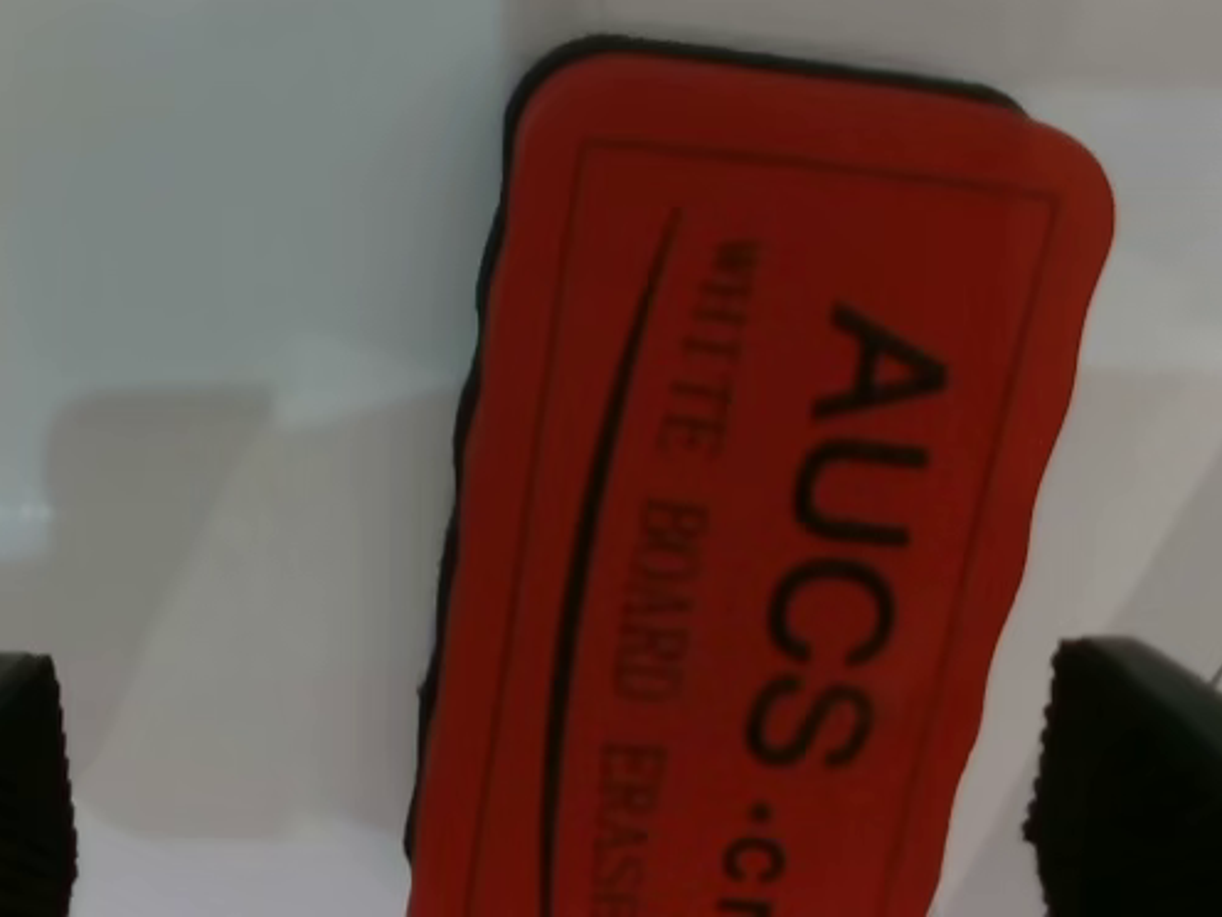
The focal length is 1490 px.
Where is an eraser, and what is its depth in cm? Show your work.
Pixel: (762, 501)
Edge pixels: (462, 469), (1025, 548)
Size in pixels = √((1025 - 462)² + (548 - 469)²) = 569 px
Physical size ≈ 5.4 cm
Depth = focal length × physical size / size in pixels = 1490 × 5.4 / 569 = 14.1 cm
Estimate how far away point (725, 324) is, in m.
0.137
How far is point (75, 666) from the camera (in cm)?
15.6
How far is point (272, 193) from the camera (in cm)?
14.4
